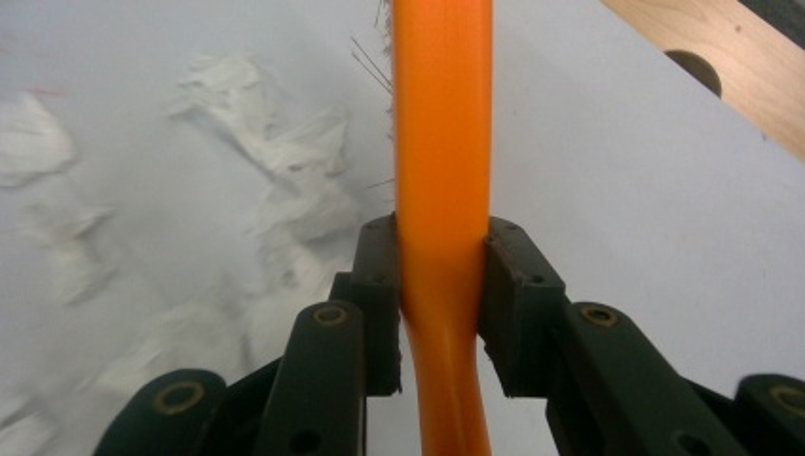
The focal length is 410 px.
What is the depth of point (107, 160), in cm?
20.9
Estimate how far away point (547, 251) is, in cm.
21.0
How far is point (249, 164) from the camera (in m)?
0.211
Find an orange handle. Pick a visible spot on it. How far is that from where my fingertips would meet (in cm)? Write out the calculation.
Where the fingertips would meet: pixel (434, 259), depth: about 11.2 cm
Orange handle: pixel (443, 27), depth: about 8.3 cm
Ahead = object depth - fingertip depth = 8.3 - 11.2 = -2.9 cm
Right of the fingertips: about 0.0 cm
Down from the fingertips: about -4.9 cm
Distance = sqrt(ahead^2 + right^2 + down^2) = sqrt((-2.9)^2 + 0.0^2 + (-4.9)^2) = 5.7 cm
